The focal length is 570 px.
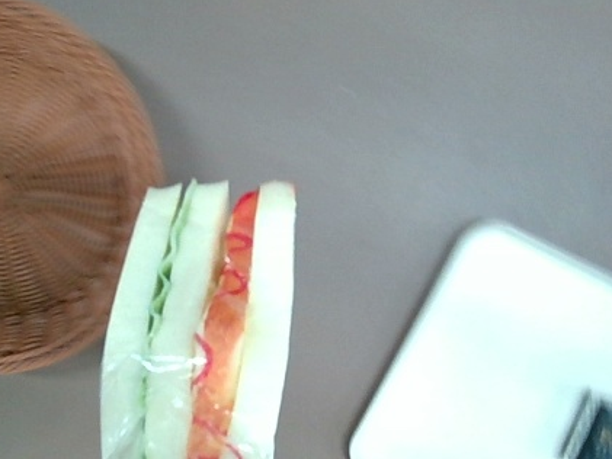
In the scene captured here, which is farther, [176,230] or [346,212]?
[346,212]

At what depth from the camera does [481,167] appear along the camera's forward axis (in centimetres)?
50.6

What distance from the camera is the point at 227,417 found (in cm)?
12.6

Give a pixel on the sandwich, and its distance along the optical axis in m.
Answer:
(204, 360), 0.131 m

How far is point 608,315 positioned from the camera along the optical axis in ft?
1.738

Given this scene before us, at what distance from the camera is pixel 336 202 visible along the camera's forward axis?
49.8cm

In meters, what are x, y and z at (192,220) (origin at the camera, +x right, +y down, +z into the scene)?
(-0.031, -0.002, 0.154)

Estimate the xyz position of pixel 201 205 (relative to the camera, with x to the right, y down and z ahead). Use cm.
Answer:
(-3.0, -0.7, 15.8)

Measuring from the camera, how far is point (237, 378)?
13.1cm

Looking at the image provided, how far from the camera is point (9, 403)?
0.489 meters

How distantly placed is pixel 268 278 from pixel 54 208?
0.376 m

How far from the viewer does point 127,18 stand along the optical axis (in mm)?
465

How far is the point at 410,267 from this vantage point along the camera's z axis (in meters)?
0.511

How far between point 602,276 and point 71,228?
46.9cm

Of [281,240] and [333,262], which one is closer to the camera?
[281,240]

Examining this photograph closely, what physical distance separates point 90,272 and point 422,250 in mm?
290

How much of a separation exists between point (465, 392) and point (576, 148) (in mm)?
236

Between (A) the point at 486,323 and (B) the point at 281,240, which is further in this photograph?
(A) the point at 486,323
